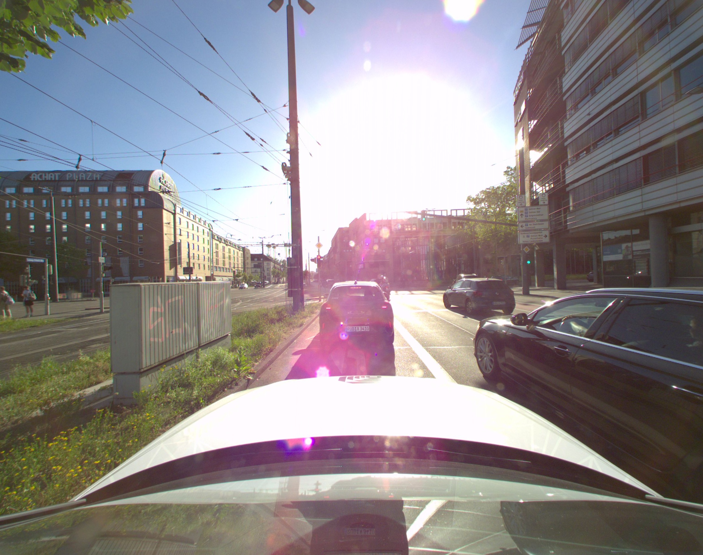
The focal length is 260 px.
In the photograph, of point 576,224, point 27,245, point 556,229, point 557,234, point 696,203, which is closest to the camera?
point 696,203

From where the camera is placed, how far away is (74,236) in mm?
58909

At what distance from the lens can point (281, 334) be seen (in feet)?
22.8

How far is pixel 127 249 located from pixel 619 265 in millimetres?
81021

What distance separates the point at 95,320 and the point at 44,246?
72.4 m

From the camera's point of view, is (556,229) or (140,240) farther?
(140,240)

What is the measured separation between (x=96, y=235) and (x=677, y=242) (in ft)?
288

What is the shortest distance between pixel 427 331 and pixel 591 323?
4.96 m

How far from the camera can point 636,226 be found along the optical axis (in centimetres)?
1612

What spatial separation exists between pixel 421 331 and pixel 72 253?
66.2 m

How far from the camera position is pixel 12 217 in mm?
58174

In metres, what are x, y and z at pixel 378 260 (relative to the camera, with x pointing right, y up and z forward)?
(6.29, 4.29, 74.97)

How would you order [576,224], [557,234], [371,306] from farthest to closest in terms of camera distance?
[557,234], [576,224], [371,306]

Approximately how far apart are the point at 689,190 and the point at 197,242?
91581 mm

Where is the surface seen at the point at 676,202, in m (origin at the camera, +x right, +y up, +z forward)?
(14.70, 3.33, 12.10)

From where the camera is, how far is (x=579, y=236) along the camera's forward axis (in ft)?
74.1

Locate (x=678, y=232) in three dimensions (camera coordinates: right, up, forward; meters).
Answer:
(16.04, 2.12, 13.11)

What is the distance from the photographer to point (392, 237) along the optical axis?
7594 cm

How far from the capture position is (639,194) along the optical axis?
13.6 m

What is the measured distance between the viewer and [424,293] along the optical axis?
2508 cm

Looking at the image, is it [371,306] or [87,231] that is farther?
[87,231]

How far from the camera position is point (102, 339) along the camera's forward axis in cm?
838
